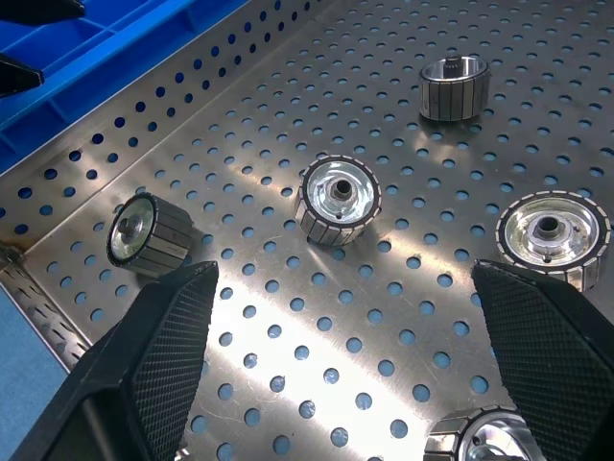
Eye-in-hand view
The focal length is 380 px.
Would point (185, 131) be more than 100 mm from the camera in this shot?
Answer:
yes
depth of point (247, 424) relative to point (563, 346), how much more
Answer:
about 88 mm
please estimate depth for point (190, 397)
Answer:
about 80 mm
